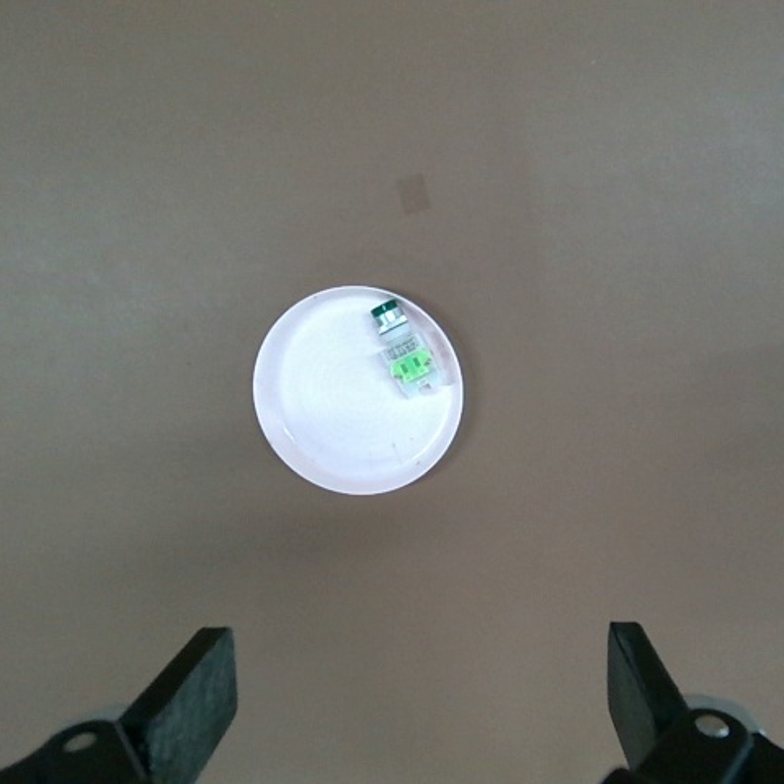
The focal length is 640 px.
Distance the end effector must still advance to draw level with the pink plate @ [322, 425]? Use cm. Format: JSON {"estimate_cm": 41.1}
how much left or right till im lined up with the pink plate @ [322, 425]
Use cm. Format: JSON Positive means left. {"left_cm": 12.0}
